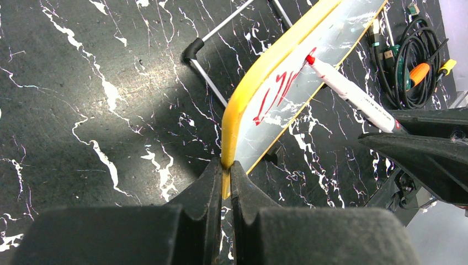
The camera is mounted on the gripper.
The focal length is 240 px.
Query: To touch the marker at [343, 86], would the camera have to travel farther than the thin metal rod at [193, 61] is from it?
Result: no
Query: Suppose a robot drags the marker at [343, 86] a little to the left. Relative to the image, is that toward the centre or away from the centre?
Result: toward the centre
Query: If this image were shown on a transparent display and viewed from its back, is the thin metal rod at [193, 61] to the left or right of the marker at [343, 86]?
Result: right
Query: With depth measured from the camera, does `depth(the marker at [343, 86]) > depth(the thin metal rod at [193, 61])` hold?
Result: no
